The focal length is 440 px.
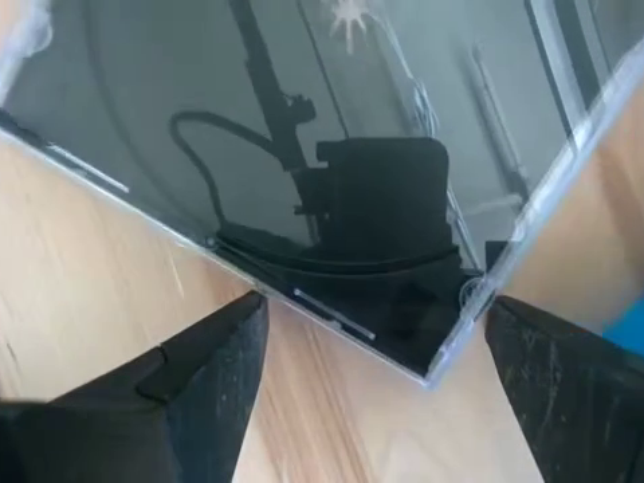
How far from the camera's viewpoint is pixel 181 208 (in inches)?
4.22

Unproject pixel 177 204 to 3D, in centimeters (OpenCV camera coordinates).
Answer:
(-3.5, -0.9, 10.7)

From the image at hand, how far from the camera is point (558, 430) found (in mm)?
79

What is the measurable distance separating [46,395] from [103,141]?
0.069 m

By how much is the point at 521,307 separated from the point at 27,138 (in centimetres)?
12.3

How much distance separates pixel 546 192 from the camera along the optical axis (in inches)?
3.80

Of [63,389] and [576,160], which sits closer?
[576,160]

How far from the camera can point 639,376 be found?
61 mm

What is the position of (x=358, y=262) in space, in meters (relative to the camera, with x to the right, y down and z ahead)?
(0.009, 0.005, 0.105)

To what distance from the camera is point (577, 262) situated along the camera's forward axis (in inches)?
3.82

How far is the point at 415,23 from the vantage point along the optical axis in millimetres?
97

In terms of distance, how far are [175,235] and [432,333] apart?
6.7 cm

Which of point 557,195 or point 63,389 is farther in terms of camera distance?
point 63,389

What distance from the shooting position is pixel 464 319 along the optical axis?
0.103 m

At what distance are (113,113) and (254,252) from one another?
0.047 metres

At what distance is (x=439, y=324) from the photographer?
10.4 centimetres

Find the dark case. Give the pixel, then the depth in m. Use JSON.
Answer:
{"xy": [318, 149], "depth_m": 0.105}
